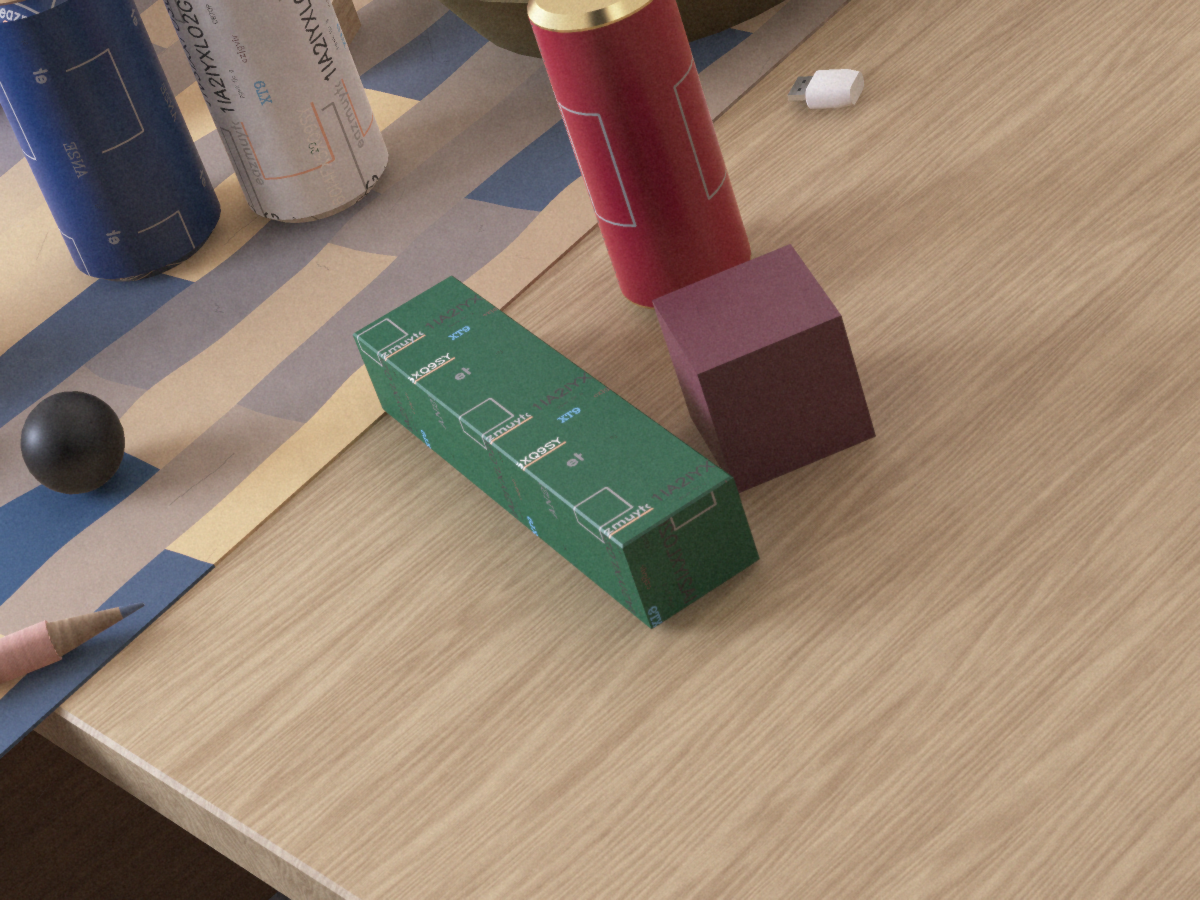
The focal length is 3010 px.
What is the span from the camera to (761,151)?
1232mm

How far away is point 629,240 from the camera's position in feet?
3.73

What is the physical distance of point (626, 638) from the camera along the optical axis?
1.01m

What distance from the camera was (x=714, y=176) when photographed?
113.1 centimetres

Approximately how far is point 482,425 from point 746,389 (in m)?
0.10

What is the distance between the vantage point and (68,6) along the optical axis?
1208 millimetres

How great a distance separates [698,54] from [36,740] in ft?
3.01

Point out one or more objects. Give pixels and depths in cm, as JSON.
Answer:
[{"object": "box", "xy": [559, 451], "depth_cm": 103.7}, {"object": "ball", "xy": [72, 442], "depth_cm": 114.3}]

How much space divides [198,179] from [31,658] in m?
0.28

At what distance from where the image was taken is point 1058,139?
1.18m

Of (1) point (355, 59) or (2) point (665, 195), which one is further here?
(1) point (355, 59)

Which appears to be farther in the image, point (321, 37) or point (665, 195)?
point (321, 37)

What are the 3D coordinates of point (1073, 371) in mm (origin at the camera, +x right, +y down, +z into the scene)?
(166, -28, 1057)

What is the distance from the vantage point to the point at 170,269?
1.29 m

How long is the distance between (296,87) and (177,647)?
0.28 meters

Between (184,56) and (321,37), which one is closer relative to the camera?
(321,37)

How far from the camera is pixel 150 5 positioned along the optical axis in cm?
150.0

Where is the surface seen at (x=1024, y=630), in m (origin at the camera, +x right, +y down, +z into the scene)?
(0.135, 0.057, 0.958)
